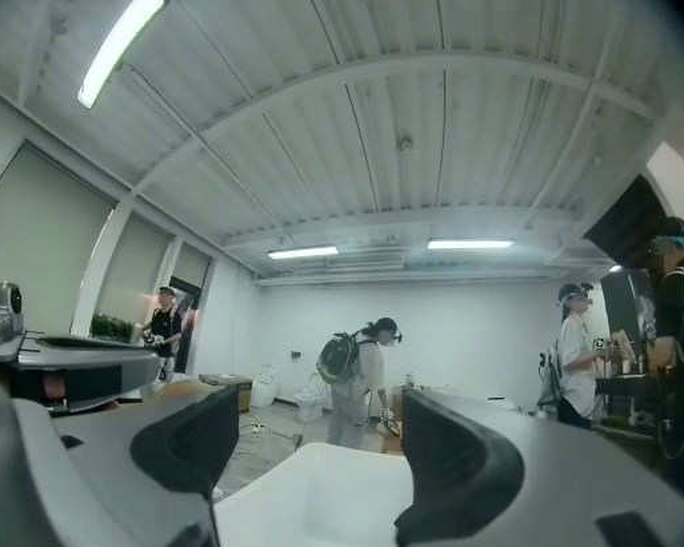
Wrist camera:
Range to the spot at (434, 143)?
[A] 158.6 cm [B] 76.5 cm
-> [A]
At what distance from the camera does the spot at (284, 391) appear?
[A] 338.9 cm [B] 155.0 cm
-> [A]
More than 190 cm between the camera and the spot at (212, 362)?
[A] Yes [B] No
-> [A]
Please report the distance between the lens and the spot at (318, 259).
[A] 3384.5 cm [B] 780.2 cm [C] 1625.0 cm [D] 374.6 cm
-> [D]
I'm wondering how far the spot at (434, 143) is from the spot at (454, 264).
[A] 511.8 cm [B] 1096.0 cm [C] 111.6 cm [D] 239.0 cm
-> [D]
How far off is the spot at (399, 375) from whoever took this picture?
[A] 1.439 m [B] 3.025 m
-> [B]
